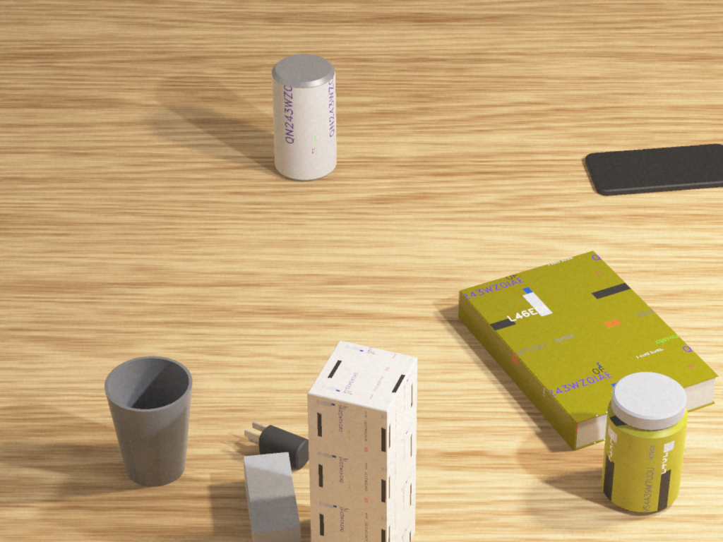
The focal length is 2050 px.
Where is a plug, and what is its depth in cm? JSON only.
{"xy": [280, 444], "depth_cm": 179.3}
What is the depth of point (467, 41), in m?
2.414
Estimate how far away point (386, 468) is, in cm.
160.5
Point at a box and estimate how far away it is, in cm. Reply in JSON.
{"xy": [363, 446], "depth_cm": 160.1}
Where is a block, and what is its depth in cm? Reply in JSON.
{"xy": [271, 498], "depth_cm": 172.8}
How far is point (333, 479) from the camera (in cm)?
163.2
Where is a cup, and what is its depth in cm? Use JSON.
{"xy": [151, 417], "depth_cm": 172.6}
